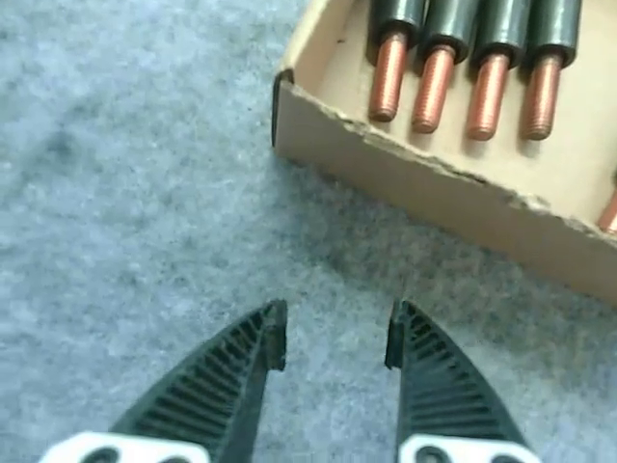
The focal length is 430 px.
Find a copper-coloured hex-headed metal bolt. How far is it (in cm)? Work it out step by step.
Location: (392, 50)
Edges: (380, 121), (397, 31)
Size in the image = √((397 − 380)² + (121 − 31)²) = 92 px
True size ≈ 3.2 cm
Distance from the camera = focal length × true size ÷ size in the image = 430 × 3.2 ÷ 92 = 15.0 cm
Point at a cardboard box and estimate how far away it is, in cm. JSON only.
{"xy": [527, 202], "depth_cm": 10.8}
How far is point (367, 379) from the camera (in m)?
0.141
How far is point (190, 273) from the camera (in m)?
0.139
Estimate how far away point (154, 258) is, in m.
0.138
